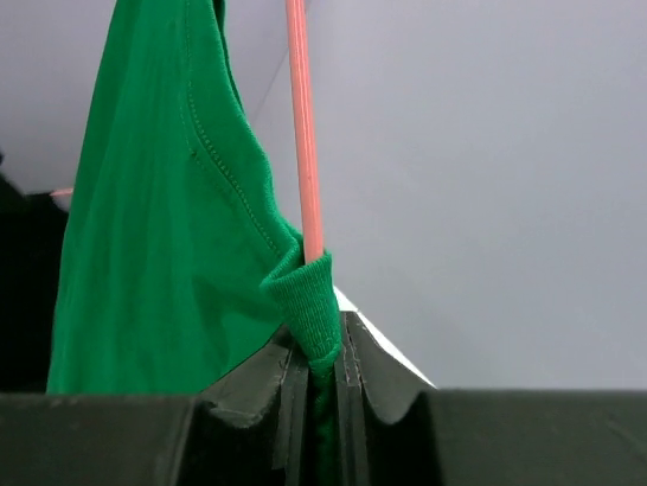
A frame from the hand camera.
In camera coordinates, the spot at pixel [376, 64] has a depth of 71.4 centimetres.
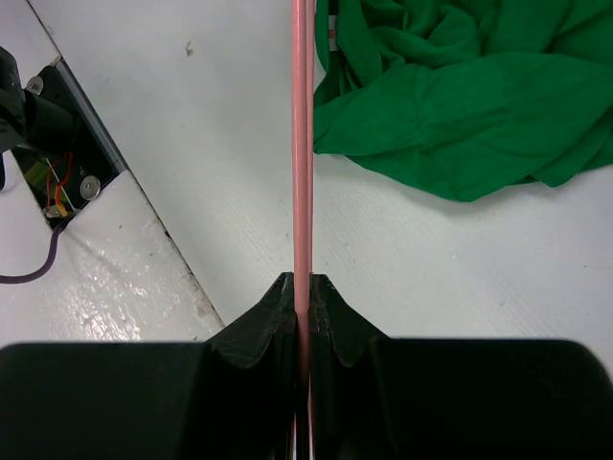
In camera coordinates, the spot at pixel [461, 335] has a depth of 31.5 centimetres.
